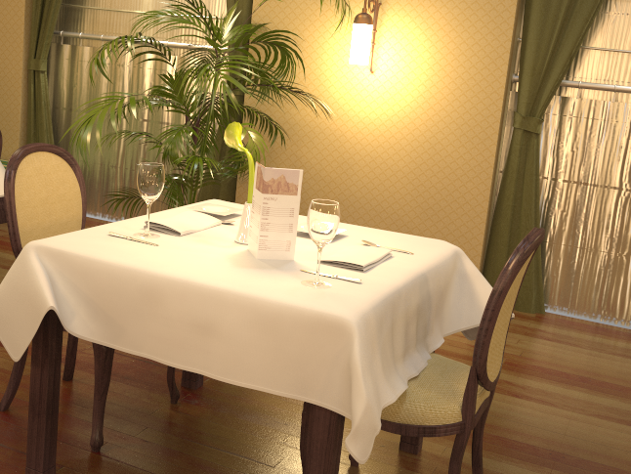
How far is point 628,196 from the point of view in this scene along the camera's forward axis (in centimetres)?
498

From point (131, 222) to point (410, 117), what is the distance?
2707 millimetres

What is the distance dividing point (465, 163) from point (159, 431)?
273cm

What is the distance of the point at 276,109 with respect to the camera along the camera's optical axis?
18.2ft

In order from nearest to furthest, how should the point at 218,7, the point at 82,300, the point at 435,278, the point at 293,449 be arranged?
the point at 82,300 → the point at 435,278 → the point at 293,449 → the point at 218,7

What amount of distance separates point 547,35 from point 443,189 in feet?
3.42

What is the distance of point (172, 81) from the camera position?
4838 mm

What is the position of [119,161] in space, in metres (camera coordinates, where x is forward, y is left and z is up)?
(6.28, 1.44, 0.55)

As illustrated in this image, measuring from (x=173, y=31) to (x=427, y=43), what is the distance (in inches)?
75.2

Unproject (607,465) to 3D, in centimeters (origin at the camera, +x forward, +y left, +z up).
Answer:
(325, -105, -83)

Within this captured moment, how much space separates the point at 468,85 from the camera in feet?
16.5

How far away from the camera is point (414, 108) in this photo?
17.0ft

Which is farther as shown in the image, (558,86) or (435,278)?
(558,86)

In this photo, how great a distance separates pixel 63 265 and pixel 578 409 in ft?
7.71

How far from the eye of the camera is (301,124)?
5.48 metres

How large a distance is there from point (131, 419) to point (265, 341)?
116cm

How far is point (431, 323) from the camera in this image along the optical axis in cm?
274

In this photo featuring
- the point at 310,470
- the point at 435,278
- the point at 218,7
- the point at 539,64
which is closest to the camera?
the point at 310,470

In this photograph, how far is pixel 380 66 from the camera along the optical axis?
5.23 metres

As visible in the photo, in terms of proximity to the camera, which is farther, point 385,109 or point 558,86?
point 385,109

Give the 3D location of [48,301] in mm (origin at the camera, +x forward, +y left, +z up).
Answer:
(2306, 721, -174)

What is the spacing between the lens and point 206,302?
2.25 meters

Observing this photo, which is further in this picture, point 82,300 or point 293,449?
point 293,449
